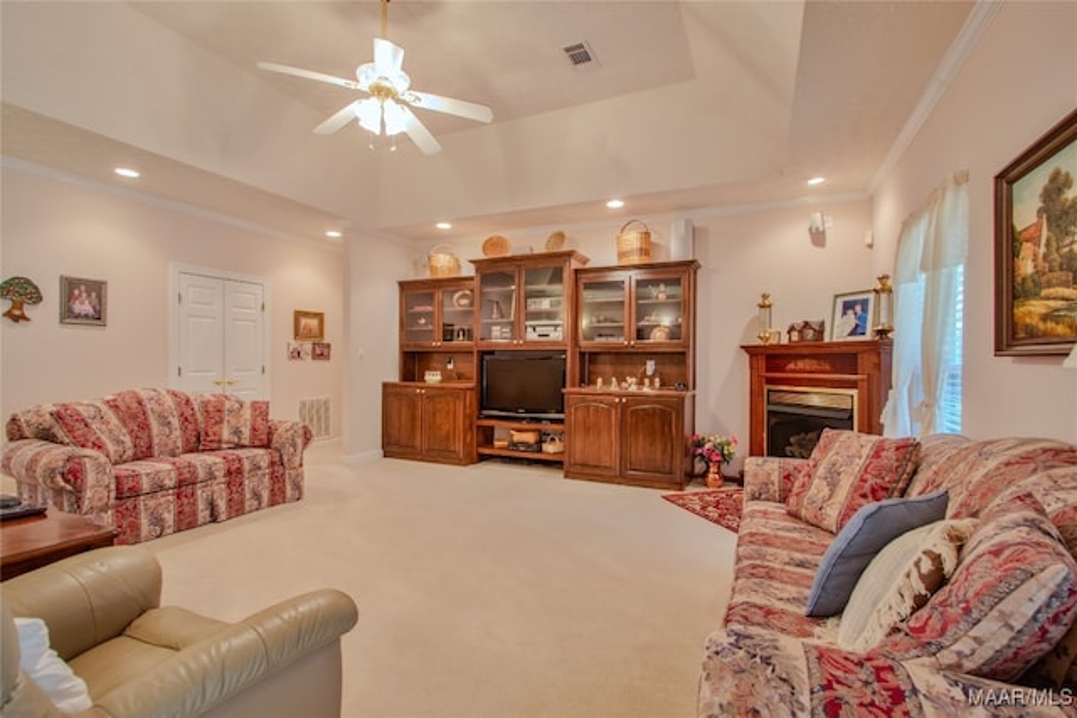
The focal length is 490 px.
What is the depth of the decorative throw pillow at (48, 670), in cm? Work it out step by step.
Endpoints: (14, 618), (77, 712)
Actual size ~ 19.9 cm
Size in the image = sqrt((77 - 14)**2 + (712 - 618)**2) = 113 px
Depth = focal length * actual size / size in the image = 490 * 19.9 / 113 = 86.3 cm
